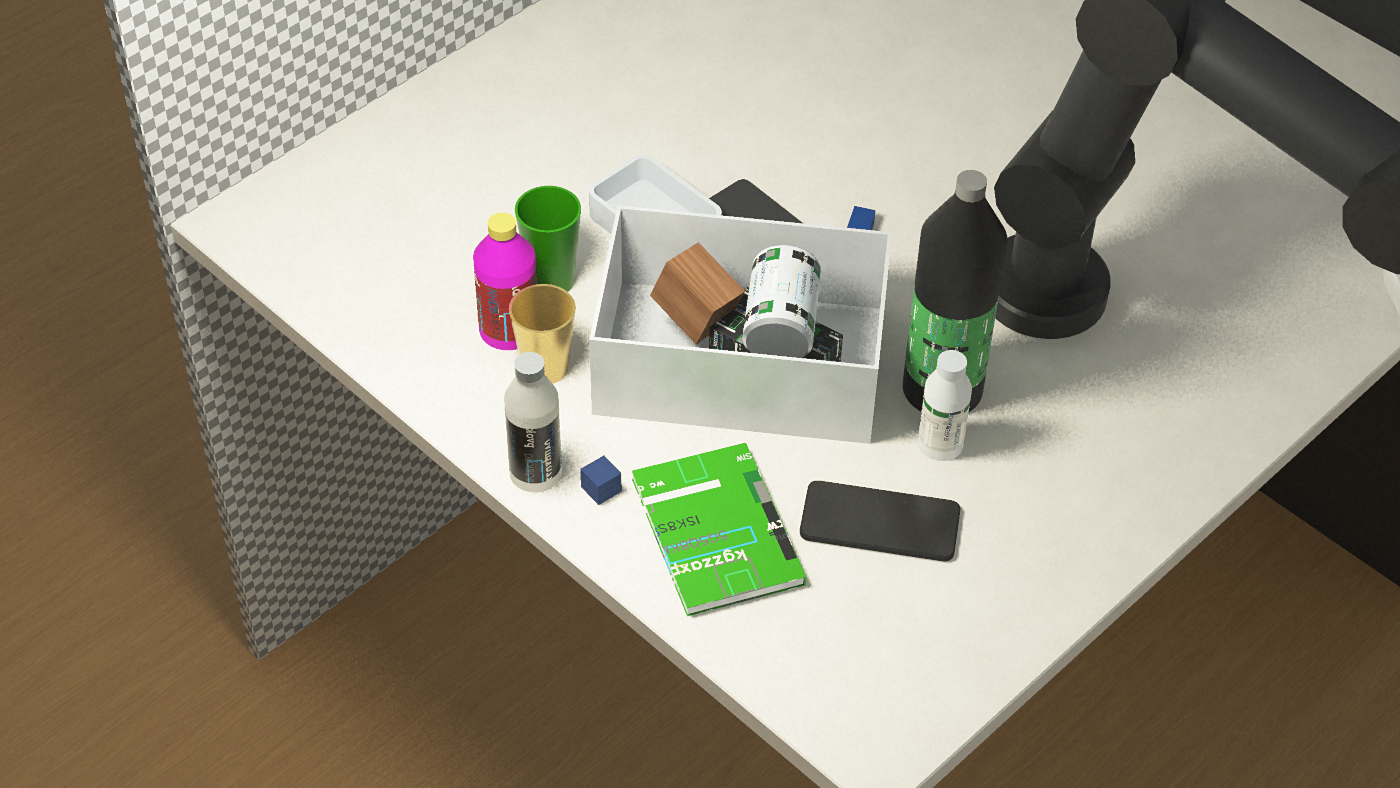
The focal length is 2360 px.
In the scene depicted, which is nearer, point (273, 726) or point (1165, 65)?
point (1165, 65)

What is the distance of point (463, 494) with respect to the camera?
351.9cm

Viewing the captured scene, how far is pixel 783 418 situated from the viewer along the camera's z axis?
2498 mm

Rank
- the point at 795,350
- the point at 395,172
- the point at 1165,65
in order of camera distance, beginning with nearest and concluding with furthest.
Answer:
1. the point at 1165,65
2. the point at 795,350
3. the point at 395,172

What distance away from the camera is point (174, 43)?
2.555 m

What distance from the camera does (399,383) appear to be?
2.558 meters

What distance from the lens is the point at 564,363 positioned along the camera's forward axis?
2545 mm

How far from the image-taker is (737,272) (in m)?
2.622

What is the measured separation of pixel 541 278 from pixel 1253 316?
0.798m

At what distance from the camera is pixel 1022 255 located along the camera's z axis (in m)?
2.582

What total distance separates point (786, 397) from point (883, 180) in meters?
0.417

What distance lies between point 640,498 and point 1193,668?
1.235 m

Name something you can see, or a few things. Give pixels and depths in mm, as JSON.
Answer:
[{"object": "bottle", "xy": [945, 408], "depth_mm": 2434}]

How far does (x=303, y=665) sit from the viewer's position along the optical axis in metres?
3.360

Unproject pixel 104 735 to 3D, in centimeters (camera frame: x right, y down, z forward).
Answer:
(-82.8, 47.5, 327.8)

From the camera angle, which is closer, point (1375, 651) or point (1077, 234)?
point (1077, 234)

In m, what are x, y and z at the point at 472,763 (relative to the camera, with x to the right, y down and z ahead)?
(-0.314, 0.511, 3.258)

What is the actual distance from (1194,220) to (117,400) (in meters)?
1.770
